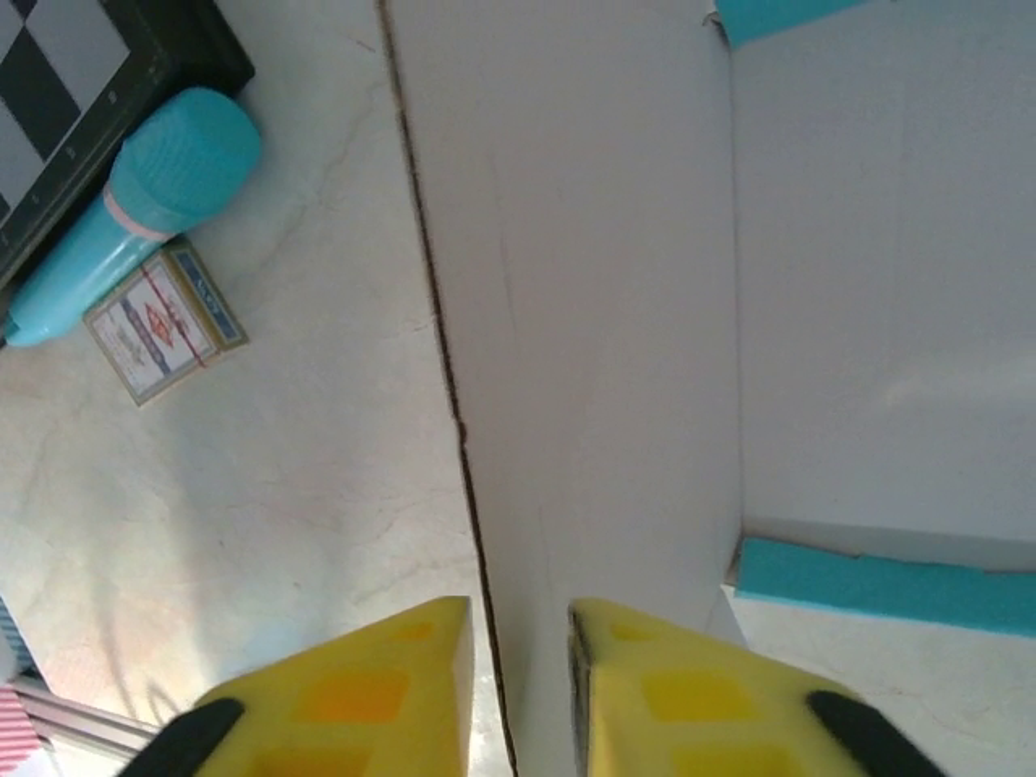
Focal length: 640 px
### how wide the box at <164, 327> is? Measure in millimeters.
57

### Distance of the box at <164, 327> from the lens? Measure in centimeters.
32.8

